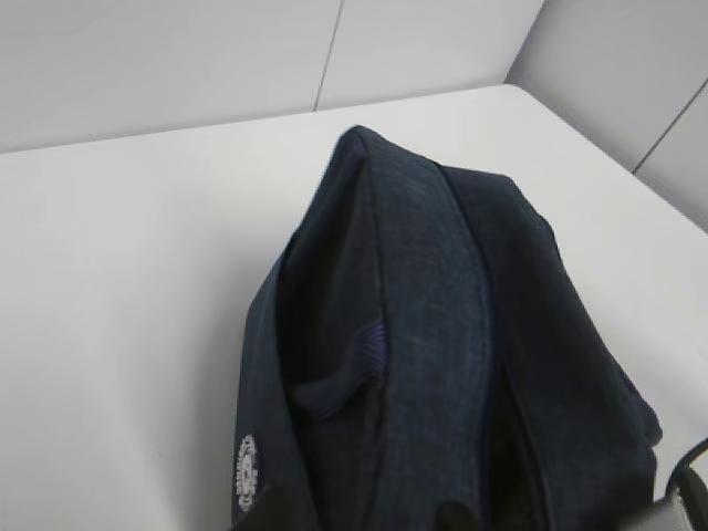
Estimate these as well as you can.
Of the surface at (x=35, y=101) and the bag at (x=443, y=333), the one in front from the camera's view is the bag at (x=443, y=333).
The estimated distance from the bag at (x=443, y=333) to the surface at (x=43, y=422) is 23 cm.
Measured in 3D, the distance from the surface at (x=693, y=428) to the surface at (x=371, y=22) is 47 cm.
